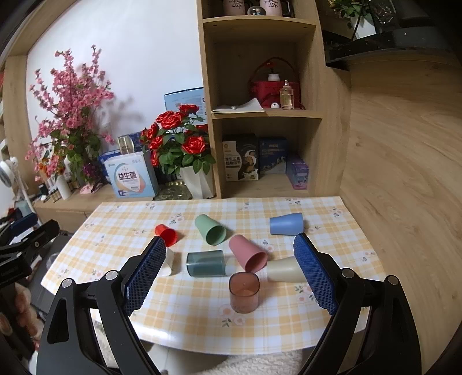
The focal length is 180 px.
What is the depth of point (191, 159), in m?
0.63
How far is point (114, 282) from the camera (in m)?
0.07
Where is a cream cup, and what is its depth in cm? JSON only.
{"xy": [284, 270], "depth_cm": 37.2}
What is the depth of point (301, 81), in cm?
67.8
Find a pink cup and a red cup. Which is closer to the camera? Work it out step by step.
Pink cup: at (248, 254), depth: about 41.2 cm
Red cup: at (167, 235), depth: about 54.0 cm
Compare the depths: 41.2 < 54.0
Closer to the camera: pink cup
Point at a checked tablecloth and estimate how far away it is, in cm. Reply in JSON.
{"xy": [179, 323], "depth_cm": 31.5}
